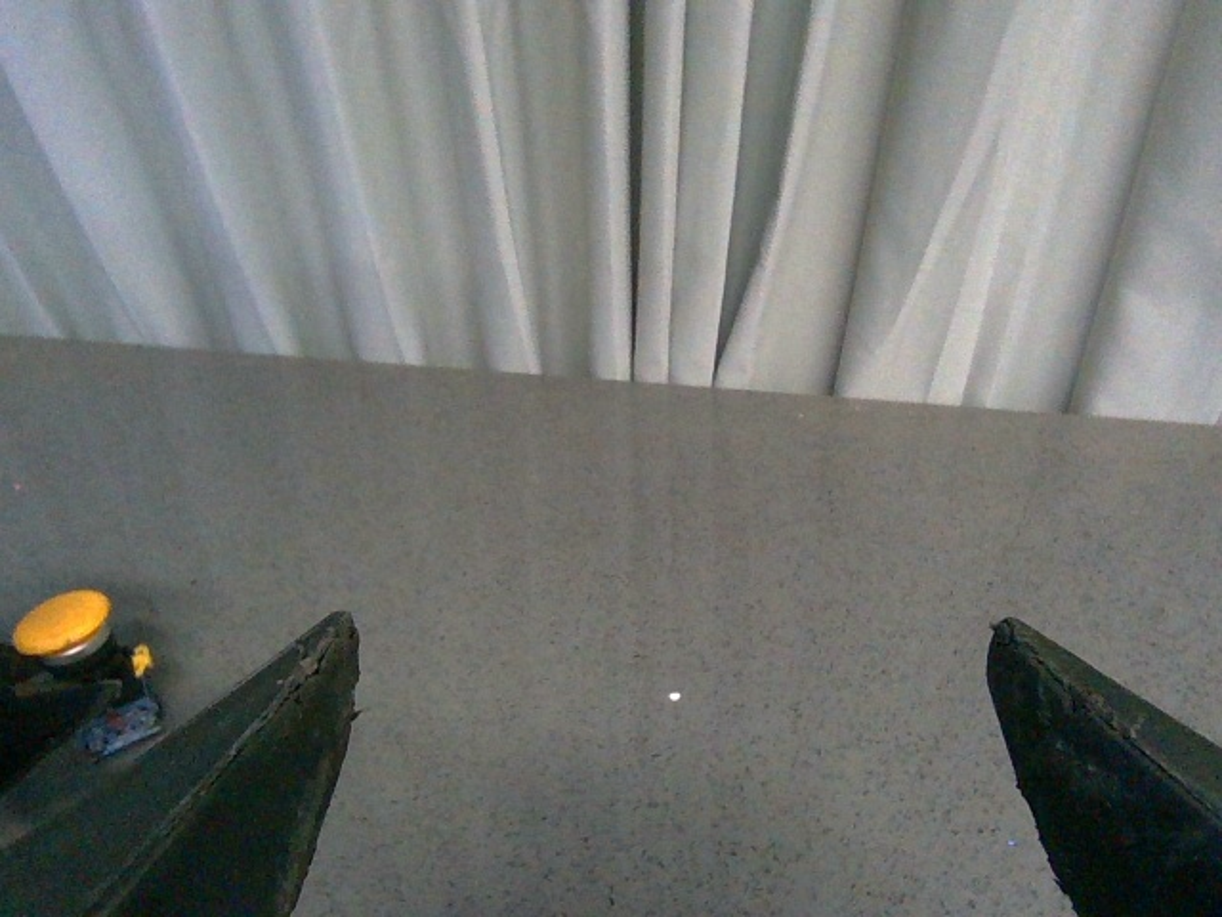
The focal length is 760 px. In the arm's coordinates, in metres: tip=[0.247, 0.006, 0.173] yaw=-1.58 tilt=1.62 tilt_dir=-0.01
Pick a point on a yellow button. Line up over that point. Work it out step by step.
Yellow button: at (69, 619)
Going straight down, the gripper lands: below the picture
Gap right in the picture ~ -0.258 m
Gap up in the picture ~ 0.192 m
Picture right, in the arm's axes = (cos(yaw), sin(yaw)) = (cos(-1.58), sin(-1.58)) = (-0.009, -1.000)
Picture up, in the arm's axes = (-sin(yaw), cos(yaw)) = (1.000, -0.009)
Move = gap right * picture right + gap up * picture up = -0.258 * (-0.009, -1.000) + 0.192 * (1.000, -0.009) = (0.194, 0.256) m
Target = tip + move = (0.247, 0.006) + (0.194, 0.256) = (0.441, 0.262) m
Length of the move = sqrt(0.194**2 + 0.256**2) = 0.321 m
Lined up to begin with (within 0.02 m)? 0.321 >= 0.02, so no
